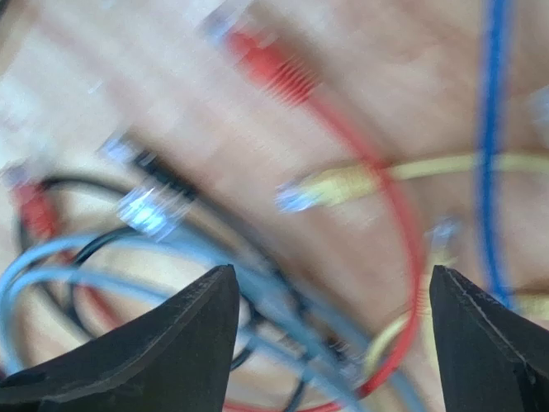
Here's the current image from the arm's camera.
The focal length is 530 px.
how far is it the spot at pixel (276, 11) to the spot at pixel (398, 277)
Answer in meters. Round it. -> About 0.12 meters, straight-line.
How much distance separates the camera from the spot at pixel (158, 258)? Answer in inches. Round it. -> The spot at pixel (158, 258) sits about 11 inches away.
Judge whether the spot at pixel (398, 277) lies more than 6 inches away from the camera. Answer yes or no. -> yes
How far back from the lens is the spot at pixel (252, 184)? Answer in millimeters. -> Approximately 240 millimeters.
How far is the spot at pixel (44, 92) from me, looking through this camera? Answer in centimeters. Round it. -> Maybe 26 centimeters.
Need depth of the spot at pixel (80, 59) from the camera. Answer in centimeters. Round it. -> 24 centimeters.
